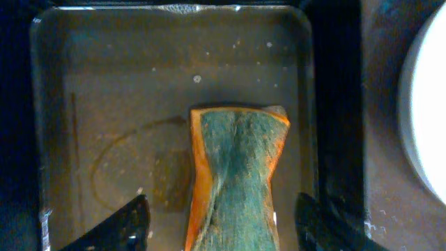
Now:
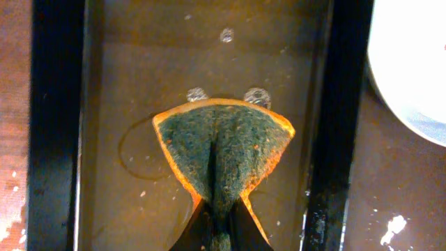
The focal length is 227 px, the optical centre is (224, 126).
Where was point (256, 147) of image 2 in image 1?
moved
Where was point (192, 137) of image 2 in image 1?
moved
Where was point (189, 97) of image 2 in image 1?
hidden
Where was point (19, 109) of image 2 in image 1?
out of view
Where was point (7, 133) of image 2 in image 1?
out of view
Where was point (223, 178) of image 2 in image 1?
moved
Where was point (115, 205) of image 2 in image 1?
out of view
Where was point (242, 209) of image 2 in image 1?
on the gripper
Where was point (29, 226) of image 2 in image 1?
out of view
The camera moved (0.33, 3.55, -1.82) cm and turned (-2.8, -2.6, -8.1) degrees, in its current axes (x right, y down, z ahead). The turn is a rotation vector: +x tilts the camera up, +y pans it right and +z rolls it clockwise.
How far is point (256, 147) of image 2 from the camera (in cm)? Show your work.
Match in image 1: it moved, so can't triangulate
Depth: about 8.8 cm
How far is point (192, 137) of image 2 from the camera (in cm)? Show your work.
Match in image 1: it moved, so can't triangulate
Depth: about 8.6 cm
